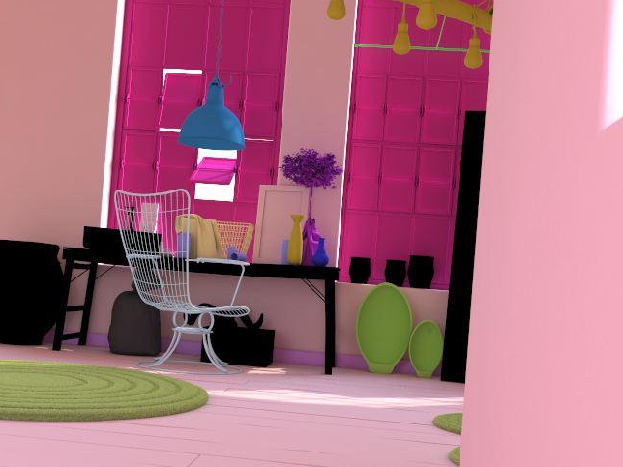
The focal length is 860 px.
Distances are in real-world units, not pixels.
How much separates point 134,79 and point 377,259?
2.67 meters

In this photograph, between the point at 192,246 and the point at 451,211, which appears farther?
the point at 451,211

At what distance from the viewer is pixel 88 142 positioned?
24.2ft

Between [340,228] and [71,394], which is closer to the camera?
[71,394]

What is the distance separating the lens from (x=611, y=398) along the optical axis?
1066 mm

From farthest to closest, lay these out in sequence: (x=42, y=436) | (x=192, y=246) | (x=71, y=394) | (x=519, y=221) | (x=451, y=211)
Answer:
(x=451, y=211) > (x=192, y=246) > (x=71, y=394) > (x=42, y=436) > (x=519, y=221)

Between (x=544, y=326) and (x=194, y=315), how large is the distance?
18.2ft

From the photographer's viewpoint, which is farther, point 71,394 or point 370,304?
point 370,304

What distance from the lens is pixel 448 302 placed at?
6.80 metres

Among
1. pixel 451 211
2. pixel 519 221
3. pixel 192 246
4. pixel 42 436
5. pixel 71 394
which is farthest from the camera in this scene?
pixel 451 211

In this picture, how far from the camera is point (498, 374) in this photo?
198cm

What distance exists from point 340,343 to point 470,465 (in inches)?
189

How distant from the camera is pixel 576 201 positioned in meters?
1.35

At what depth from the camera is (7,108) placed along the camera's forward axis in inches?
294

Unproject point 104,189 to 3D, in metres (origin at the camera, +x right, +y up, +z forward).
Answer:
(-1.79, 0.38, 7.40)

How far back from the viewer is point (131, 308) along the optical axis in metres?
6.68

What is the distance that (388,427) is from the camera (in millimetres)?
4181

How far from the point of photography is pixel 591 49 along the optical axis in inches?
52.7

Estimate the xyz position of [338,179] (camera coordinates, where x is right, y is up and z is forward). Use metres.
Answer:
(0.22, 0.45, 7.22)

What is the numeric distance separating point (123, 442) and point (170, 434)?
0.92 feet

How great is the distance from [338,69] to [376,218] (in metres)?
1.30

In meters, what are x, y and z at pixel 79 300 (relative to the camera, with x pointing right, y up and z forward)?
(-2.00, -0.57, 7.30)

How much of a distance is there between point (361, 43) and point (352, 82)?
13.7 inches
